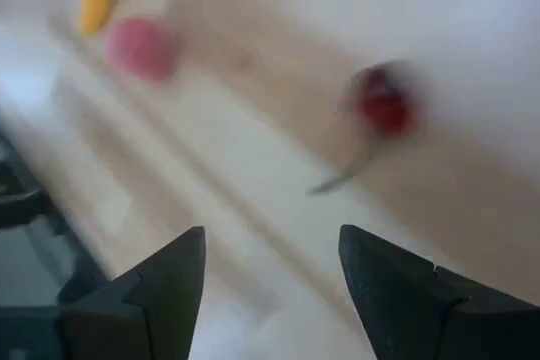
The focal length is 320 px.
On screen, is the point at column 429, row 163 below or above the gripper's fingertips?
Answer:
above
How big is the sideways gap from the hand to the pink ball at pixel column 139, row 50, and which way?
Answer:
5.7 centimeters left
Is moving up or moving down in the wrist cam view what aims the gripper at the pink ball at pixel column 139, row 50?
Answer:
up
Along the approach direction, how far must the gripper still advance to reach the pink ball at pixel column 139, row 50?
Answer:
6.2 centimeters
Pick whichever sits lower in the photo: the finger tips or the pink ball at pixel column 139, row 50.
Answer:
the finger tips
